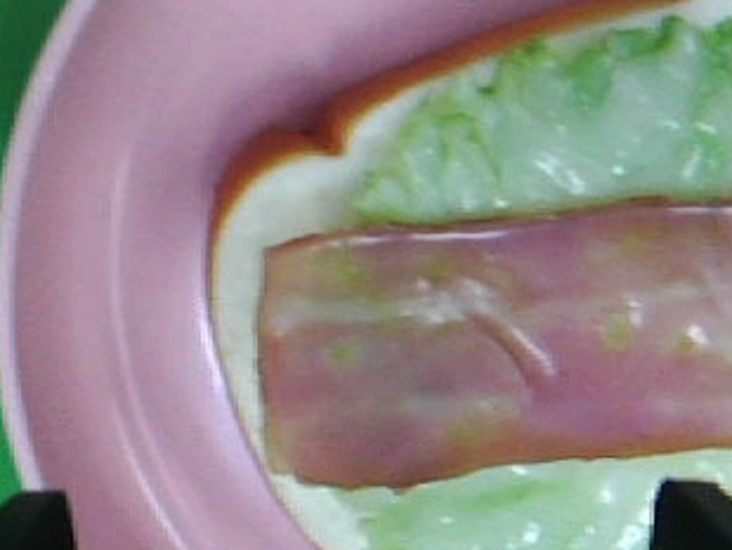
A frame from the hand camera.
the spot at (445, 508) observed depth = 20.7 cm
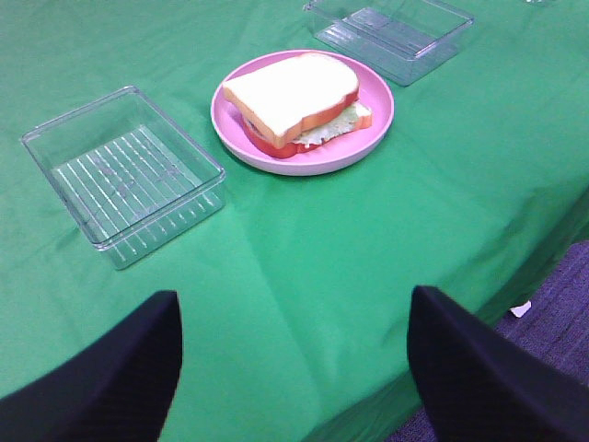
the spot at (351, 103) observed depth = 50.9 cm
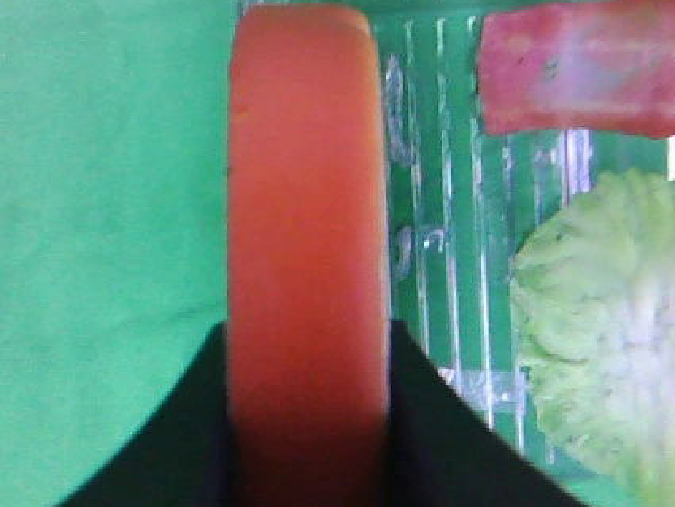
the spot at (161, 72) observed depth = 26.9 cm
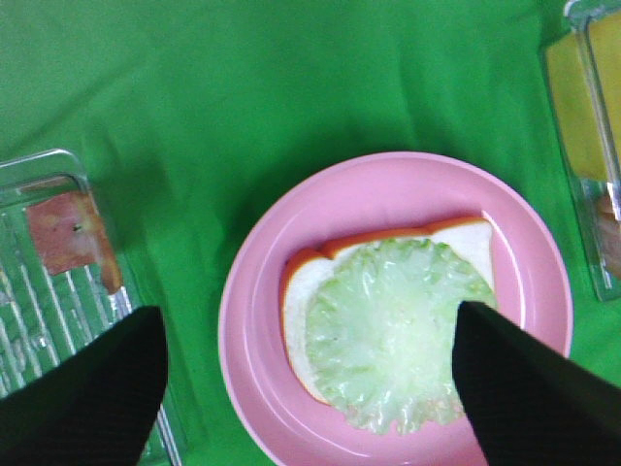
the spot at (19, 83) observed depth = 26.8 cm
